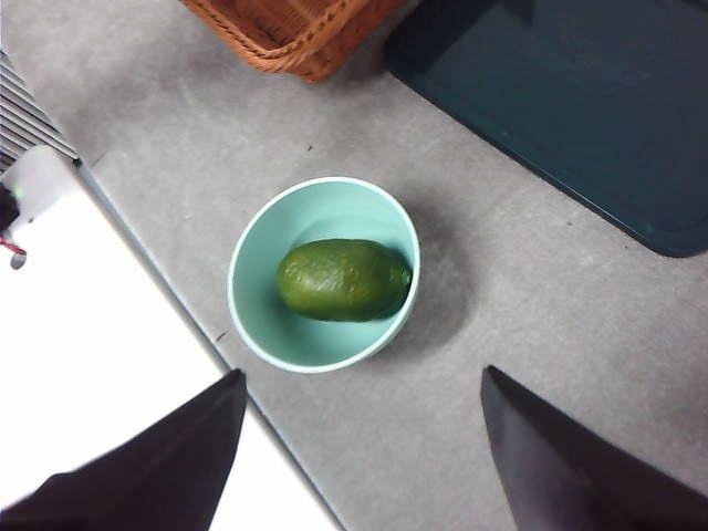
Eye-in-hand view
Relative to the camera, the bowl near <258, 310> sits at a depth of 30.2 centimeters.
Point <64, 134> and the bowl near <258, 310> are 32.5 centimeters apart.
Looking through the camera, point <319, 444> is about 31.8 centimeters away.
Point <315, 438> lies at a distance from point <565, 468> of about 25.9 centimeters.
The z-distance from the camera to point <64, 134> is 48.1 centimeters.
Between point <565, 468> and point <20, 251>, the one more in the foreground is point <565, 468>.
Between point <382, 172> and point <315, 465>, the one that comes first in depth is point <315, 465>.
